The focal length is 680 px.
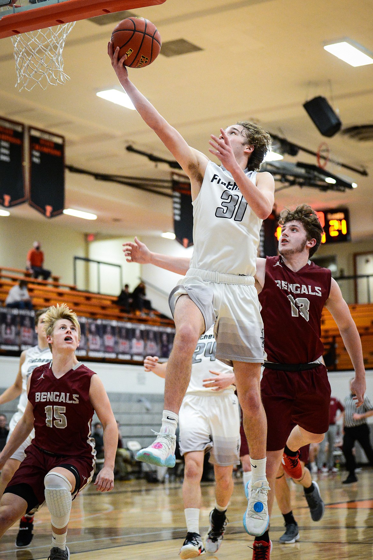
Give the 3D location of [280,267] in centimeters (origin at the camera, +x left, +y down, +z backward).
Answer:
(-66, -9, -476)

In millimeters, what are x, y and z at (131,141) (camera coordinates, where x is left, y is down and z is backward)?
(1220, -3091, -15109)

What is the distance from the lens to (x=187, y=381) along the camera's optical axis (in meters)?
3.46

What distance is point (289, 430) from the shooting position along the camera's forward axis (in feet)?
15.0

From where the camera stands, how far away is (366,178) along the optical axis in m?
17.6

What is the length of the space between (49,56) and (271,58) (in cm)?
535

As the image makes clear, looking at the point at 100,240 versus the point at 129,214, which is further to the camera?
the point at 100,240

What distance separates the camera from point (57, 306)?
4984 millimetres

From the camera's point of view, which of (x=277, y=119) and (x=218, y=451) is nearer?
(x=218, y=451)

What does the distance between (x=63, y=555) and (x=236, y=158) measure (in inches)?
102

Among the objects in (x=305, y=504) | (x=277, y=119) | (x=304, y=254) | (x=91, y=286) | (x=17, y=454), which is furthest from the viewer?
(x=91, y=286)

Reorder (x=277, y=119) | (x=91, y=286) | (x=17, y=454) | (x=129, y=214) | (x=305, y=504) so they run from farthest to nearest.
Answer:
(x=91, y=286) → (x=129, y=214) → (x=277, y=119) → (x=305, y=504) → (x=17, y=454)

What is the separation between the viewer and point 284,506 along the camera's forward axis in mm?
5703

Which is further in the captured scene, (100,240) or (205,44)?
(100,240)

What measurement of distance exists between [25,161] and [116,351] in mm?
4957

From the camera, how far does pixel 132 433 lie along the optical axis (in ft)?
49.6

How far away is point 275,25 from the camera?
978cm

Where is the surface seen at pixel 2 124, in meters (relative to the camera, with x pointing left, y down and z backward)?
(3.38, -2.85, -12.42)

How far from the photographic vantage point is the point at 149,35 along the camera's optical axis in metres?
3.88

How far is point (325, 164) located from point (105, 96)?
529 cm

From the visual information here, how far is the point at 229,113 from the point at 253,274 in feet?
32.8

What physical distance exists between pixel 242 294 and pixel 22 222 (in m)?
18.4

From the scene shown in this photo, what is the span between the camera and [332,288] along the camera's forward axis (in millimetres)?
4727
